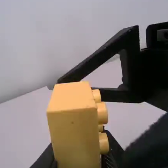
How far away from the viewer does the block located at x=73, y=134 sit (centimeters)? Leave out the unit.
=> 5.9
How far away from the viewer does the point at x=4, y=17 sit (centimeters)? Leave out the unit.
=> 35.7
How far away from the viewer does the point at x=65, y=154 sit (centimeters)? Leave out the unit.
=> 6.1
